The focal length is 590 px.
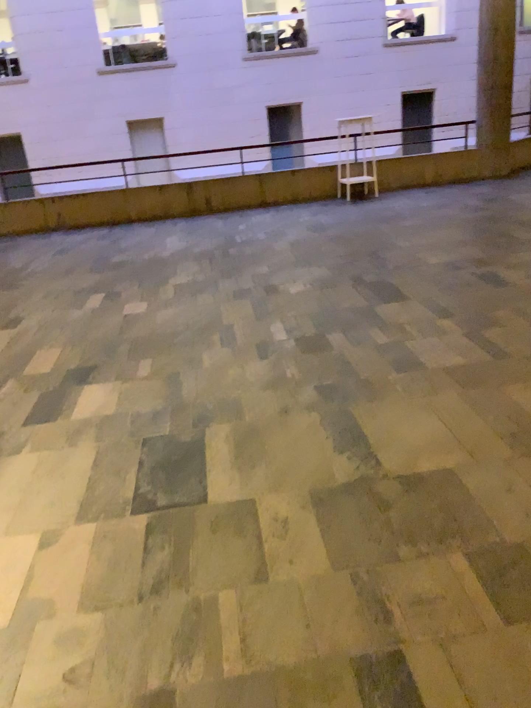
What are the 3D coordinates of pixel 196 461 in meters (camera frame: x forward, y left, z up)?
(2.55, 0.29, -0.50)

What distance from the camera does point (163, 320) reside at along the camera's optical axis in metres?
4.51

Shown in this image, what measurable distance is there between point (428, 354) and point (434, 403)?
1.99ft

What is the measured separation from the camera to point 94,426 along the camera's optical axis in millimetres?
2984

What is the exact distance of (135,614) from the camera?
1.77m

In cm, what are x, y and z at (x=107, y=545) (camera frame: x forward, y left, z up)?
(208, 55, -70)

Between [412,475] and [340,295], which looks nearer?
[412,475]

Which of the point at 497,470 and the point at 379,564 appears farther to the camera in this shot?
the point at 497,470

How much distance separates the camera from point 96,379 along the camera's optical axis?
358 centimetres

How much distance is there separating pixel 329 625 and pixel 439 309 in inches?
110

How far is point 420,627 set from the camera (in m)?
1.63

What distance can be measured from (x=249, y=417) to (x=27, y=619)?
1.34m

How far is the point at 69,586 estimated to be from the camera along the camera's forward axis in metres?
1.90

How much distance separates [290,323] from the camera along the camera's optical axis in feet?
13.5

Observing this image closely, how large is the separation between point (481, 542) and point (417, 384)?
3.90ft

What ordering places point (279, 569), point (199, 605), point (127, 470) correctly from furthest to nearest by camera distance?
point (127, 470)
point (279, 569)
point (199, 605)

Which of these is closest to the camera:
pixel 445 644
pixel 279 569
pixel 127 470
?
pixel 445 644

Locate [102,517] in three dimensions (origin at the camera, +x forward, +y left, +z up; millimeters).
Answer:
(2238, 616, -650)

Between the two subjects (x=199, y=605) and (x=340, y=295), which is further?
(x=340, y=295)

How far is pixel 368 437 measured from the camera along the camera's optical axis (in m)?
2.60

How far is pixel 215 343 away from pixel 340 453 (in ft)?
5.41

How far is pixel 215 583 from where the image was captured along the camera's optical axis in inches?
73.1

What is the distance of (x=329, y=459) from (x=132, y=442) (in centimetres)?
94
